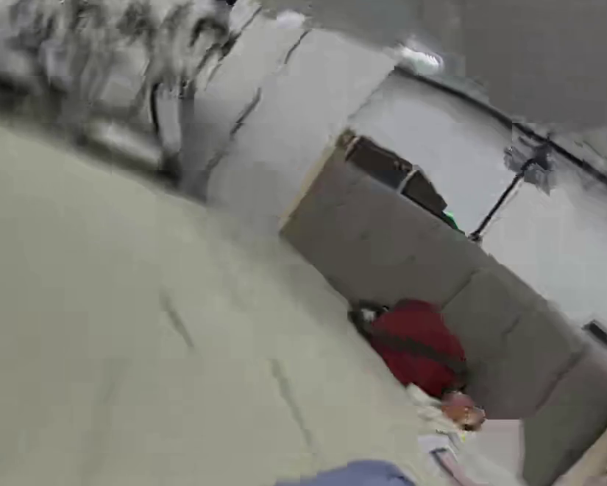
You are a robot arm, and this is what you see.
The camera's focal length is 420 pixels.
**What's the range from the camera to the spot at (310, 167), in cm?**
About 298.5 centimeters

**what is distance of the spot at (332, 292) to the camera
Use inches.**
About 48.6 inches

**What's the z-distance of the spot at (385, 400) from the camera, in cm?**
About 69.4 centimeters

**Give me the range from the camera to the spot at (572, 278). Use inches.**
About 225.4 inches

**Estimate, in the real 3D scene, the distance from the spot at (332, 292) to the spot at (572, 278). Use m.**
About 6.073 meters

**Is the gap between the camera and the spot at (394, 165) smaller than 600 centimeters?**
Yep

